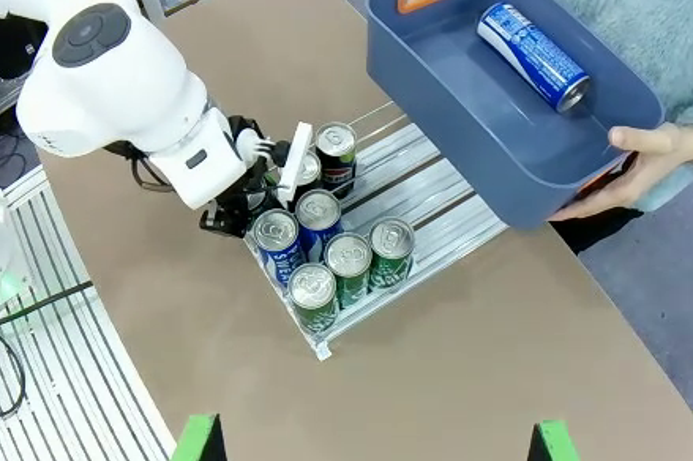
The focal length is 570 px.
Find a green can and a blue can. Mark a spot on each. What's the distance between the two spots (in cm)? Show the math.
Green can: at (392, 236), depth ≈ 62.9 cm
Blue can: at (319, 210), depth ≈ 63.5 cm
Gap across the image ≈ 8.6 cm
Depth gap = 63.5 − 62.9 = 0.6 cm
Straight-line distance = √(gap across the image² + depth gap²) = √(8.6² + 0.6²) = 8.6 cm
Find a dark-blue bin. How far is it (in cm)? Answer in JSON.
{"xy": [449, 57], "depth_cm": 62.9}
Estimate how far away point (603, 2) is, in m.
0.57
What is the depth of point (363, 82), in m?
0.87
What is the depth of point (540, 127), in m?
0.60
